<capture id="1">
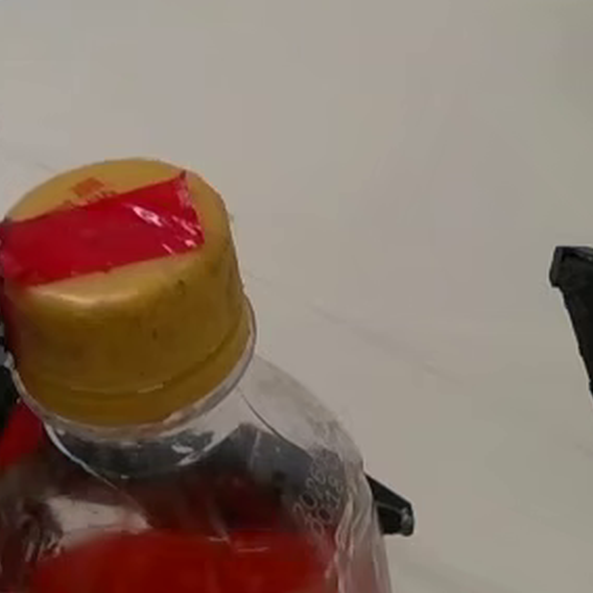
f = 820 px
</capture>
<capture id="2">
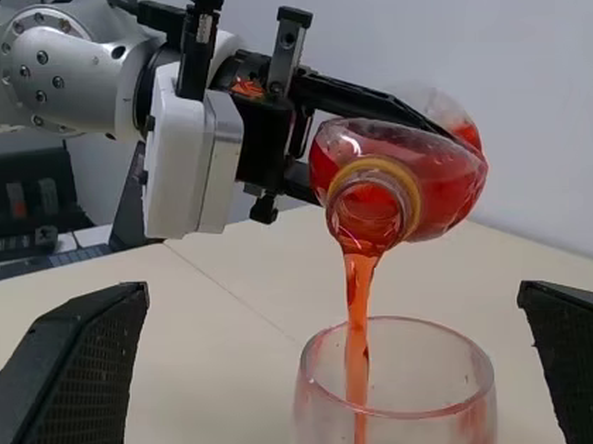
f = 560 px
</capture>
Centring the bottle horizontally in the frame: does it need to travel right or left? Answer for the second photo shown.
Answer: Left.
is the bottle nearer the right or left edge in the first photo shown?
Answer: Left.
